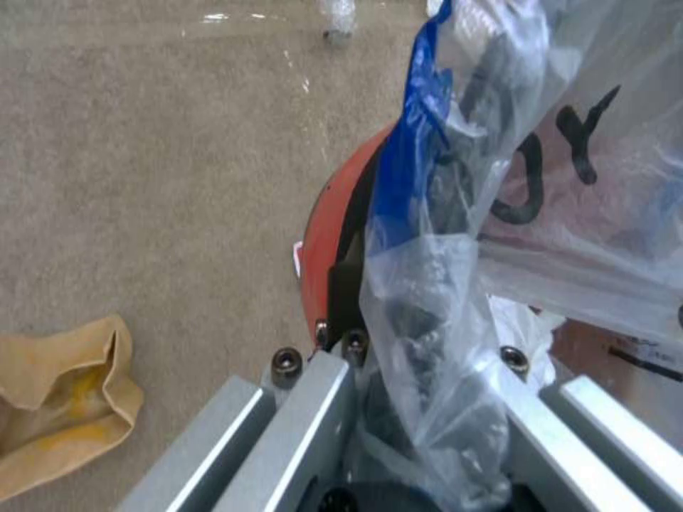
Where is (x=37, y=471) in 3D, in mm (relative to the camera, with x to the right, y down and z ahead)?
(-268, 144, 304)

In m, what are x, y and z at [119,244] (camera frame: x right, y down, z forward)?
(-0.268, -0.008, 0.416)

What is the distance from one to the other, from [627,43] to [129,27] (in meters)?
0.571

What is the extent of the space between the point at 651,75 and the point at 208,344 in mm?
433

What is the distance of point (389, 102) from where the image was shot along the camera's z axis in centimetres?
62.4

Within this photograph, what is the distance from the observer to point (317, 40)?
0.594 m

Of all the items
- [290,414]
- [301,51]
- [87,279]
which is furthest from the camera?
[301,51]

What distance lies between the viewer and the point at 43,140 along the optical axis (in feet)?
1.349

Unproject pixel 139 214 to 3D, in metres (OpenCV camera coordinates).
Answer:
(-0.252, -0.037, 0.432)

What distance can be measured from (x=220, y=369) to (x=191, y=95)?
11.40 inches

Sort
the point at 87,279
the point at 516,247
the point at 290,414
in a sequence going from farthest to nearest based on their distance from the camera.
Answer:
the point at 87,279, the point at 516,247, the point at 290,414

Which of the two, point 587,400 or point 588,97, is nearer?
point 587,400

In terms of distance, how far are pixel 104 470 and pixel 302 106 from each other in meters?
0.440

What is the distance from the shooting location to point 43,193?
1.310 ft

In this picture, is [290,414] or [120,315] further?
[120,315]

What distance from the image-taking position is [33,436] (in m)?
0.327

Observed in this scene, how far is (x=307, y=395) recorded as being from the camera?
7.7 cm

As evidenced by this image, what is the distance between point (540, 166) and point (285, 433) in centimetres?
10.5

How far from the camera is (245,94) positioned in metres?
0.521

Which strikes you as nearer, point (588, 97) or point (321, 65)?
point (588, 97)

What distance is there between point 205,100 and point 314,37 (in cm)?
21.2

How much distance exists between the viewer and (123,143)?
0.443 m

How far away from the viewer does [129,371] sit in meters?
0.380
